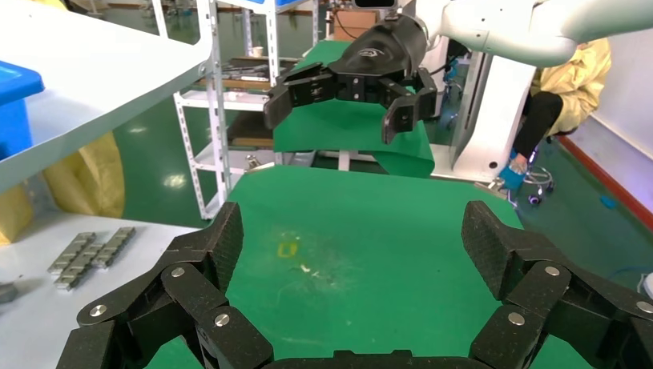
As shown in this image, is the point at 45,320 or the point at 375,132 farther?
the point at 375,132

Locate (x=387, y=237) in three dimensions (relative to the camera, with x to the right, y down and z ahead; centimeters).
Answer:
(10.8, 9.4, 61.6)

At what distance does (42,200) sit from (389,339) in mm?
770

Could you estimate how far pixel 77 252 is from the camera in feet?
2.131

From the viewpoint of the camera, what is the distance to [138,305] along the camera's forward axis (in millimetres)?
97

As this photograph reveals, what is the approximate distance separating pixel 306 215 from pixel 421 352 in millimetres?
313

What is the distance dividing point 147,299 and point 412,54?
0.342 metres

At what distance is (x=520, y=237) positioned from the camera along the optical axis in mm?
123

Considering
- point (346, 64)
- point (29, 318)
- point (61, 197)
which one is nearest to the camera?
point (346, 64)

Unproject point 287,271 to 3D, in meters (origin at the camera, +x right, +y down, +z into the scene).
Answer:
(-0.060, 0.135, 0.536)

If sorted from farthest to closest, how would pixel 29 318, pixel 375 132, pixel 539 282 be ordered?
pixel 375 132
pixel 29 318
pixel 539 282

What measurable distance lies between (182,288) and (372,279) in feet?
1.511

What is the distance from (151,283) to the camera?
103 millimetres

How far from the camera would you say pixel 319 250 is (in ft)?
1.905

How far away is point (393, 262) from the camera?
1.849 ft

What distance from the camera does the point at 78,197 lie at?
757 mm

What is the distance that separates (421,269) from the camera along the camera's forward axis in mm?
555

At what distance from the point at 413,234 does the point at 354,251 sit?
0.122 metres

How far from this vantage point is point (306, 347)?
16.98 inches

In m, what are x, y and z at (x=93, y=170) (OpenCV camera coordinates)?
(-0.506, -0.030, 0.752)

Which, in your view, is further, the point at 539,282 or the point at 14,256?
the point at 14,256

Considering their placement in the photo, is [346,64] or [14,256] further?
[14,256]

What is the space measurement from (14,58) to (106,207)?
0.402m
